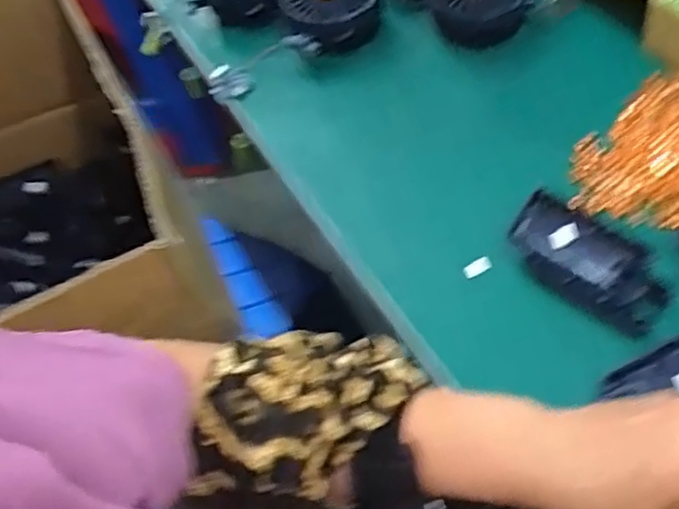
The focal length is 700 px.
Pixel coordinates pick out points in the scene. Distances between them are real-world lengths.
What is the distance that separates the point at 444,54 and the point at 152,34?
0.305m

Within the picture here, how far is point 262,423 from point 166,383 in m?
0.050

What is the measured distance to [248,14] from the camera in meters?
0.665

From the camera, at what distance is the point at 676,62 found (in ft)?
1.763

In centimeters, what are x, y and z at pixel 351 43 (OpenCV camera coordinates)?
(1.7, -18.8, 62.6)

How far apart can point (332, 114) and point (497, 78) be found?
0.486ft

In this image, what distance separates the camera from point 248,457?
1.136 feet

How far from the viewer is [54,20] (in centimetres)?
66.2

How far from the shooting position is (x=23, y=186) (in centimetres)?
76.9

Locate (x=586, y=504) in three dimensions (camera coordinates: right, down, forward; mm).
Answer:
(116, 116, 309)

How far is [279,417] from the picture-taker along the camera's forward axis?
0.356 meters

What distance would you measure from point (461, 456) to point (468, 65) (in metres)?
0.380

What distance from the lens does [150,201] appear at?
19.22 inches

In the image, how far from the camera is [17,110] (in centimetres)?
72.6

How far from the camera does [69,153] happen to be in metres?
0.778

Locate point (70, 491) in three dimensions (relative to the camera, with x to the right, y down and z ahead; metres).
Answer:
(-0.089, 0.081, 0.258)

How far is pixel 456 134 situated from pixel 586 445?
346mm
